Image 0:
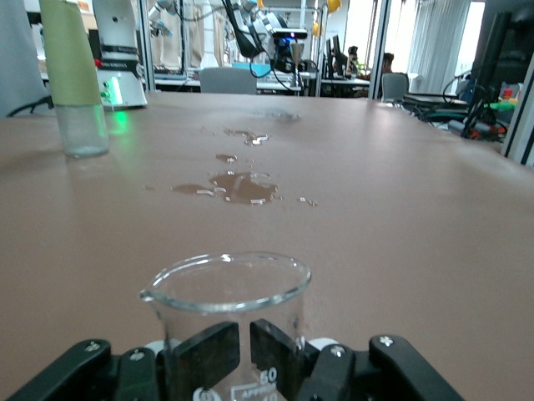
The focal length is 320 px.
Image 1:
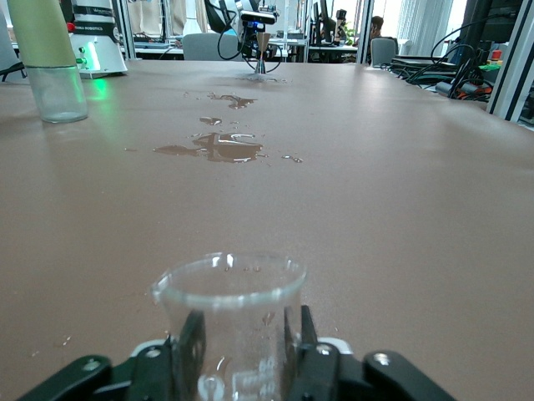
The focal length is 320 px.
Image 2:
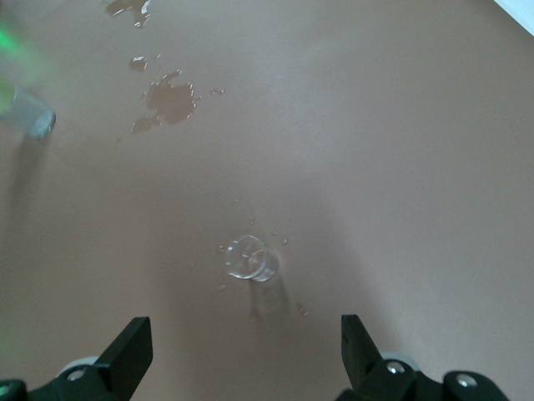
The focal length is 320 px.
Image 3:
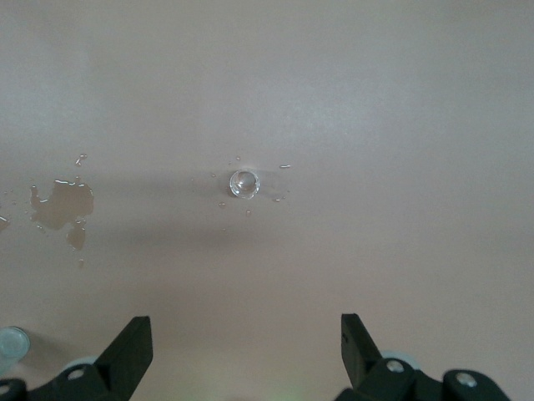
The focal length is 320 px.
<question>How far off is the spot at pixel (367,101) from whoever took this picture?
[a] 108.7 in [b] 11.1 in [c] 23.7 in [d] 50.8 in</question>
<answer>c</answer>
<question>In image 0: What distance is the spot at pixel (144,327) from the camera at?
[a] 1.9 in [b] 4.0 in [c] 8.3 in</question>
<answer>c</answer>
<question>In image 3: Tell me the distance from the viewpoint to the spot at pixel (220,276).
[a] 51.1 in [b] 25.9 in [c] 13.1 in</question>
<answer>b</answer>
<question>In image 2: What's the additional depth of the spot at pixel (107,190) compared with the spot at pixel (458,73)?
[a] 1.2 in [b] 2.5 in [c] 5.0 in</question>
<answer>c</answer>
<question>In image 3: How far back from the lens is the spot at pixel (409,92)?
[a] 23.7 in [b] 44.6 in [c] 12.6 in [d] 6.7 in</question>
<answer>a</answer>
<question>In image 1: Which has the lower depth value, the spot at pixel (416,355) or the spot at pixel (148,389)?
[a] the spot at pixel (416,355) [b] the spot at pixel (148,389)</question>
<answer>b</answer>
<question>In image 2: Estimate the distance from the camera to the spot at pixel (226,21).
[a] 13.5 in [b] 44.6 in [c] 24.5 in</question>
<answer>c</answer>
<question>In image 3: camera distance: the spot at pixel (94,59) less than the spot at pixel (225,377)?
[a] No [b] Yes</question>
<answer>b</answer>
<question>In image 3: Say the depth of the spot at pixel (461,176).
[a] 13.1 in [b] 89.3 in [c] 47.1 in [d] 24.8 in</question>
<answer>d</answer>
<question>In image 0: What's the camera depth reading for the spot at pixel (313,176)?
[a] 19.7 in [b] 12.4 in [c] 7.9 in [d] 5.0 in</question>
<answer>a</answer>
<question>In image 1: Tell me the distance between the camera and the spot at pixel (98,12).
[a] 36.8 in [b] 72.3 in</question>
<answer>a</answer>
